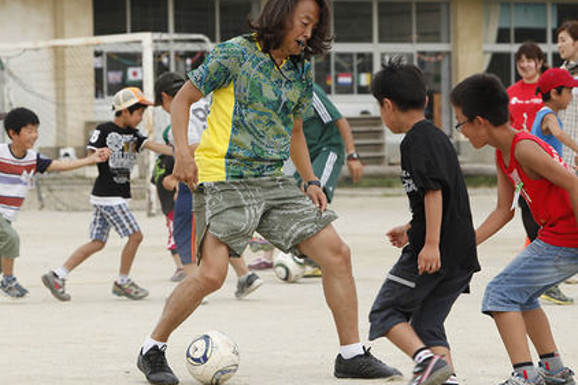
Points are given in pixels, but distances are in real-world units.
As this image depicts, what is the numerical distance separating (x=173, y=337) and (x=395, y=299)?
12.0 feet

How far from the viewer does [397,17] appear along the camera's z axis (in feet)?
180

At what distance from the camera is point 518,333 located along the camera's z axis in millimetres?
9822

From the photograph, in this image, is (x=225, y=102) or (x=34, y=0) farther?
(x=34, y=0)

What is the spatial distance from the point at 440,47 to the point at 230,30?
557 cm

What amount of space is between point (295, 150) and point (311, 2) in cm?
95

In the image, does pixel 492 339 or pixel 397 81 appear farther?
pixel 492 339

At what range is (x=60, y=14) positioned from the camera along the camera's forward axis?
49.4 m

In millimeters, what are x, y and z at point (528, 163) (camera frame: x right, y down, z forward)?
(980, -118, 9685)

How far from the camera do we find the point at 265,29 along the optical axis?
1060 centimetres

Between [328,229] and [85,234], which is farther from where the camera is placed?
[85,234]

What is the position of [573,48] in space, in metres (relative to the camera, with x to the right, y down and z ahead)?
(2.07, -1.05, 17.22)

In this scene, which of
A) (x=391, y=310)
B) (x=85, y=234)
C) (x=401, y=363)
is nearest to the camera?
(x=391, y=310)

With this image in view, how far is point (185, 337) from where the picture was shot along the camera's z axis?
520 inches

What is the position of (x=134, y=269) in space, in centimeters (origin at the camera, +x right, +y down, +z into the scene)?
(-136, 68, 2085)

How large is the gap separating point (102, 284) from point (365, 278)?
2.10m

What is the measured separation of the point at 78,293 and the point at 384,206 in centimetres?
1730

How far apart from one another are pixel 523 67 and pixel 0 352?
6.20m

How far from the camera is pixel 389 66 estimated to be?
390 inches

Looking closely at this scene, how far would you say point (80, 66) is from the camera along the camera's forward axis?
1899 inches

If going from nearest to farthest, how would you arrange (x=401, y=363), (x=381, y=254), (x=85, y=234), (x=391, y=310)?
(x=391, y=310)
(x=401, y=363)
(x=381, y=254)
(x=85, y=234)

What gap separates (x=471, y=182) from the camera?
42107 mm

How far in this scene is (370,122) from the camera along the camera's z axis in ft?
172
